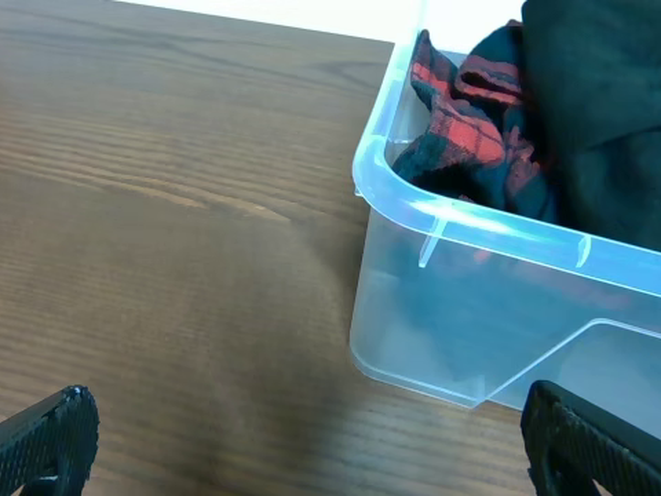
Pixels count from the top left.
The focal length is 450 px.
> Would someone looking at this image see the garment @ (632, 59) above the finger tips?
yes
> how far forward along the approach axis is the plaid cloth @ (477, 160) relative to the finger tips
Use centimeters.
11.1
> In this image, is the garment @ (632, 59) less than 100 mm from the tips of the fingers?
no
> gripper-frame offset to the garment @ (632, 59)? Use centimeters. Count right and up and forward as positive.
(15.7, 6.0, 15.5)
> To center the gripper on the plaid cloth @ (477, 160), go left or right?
right
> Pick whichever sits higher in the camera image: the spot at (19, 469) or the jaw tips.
the jaw tips
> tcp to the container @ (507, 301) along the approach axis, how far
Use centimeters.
6.7
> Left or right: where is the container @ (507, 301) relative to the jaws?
right
